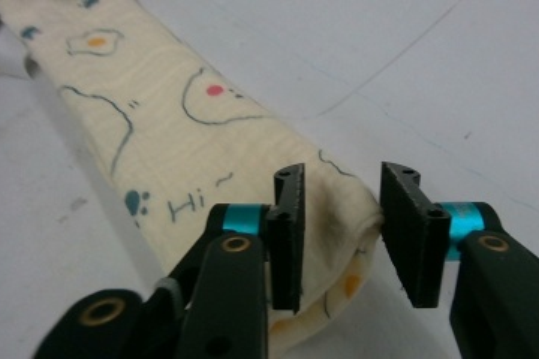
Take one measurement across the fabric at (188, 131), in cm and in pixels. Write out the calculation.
Real span ≈ 6.9 cm
Opposite edges: (128, 207), (228, 82)
Apparent span = √((228 − 128)² + (207 − 82)²) = 160 px
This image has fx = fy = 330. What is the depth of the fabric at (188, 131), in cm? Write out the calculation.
Depth = focal length × real span ÷ apparent span = 330 × 6.9 ÷ 160 = 14.2 cm
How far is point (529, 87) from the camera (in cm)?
14.0
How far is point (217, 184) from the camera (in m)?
0.114
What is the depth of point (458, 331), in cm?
6.8
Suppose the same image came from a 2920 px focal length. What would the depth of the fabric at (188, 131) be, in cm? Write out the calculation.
Depth = focal length × real span ÷ apparent span = 2920 × 6.9 ÷ 160 = 125.9 cm
